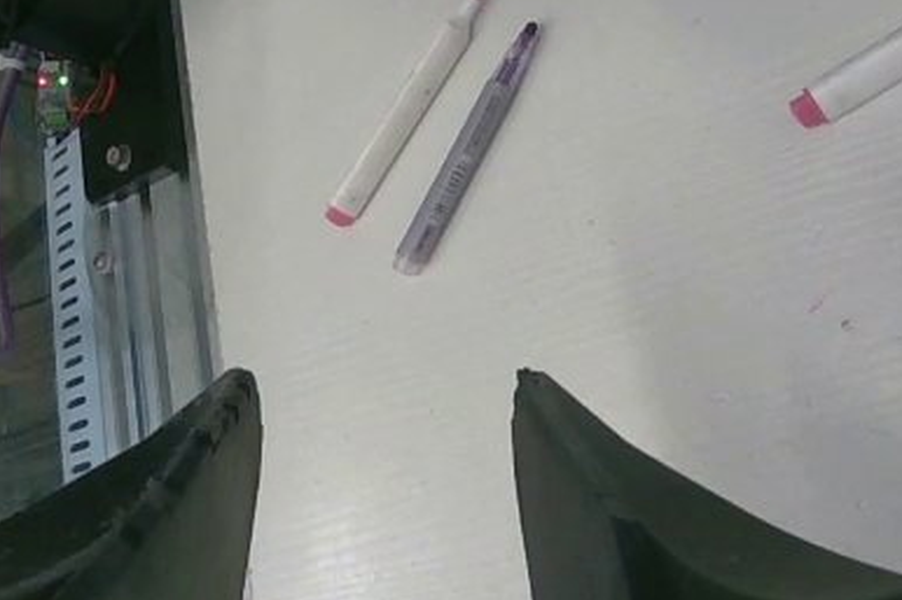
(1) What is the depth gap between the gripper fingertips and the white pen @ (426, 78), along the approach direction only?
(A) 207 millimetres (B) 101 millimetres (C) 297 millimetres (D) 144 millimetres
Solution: (A) 207 millimetres
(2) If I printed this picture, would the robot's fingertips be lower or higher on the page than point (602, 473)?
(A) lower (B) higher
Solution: (B) higher
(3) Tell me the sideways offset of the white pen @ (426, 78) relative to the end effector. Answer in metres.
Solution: 0.013 metres right
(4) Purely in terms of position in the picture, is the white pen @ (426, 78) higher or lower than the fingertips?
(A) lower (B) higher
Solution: (B) higher
